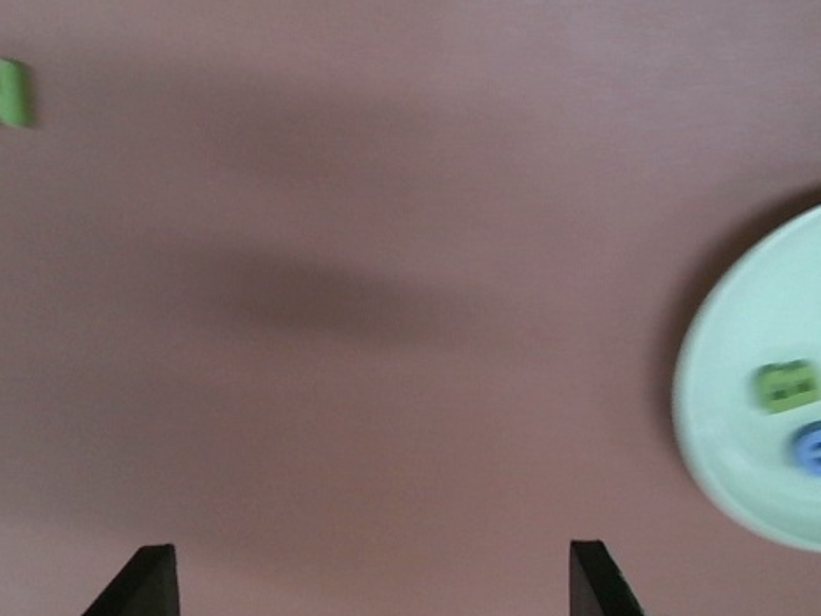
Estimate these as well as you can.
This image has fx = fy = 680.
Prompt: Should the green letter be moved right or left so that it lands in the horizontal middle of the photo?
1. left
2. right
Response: 1

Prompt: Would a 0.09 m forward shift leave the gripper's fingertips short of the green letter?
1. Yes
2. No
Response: 1

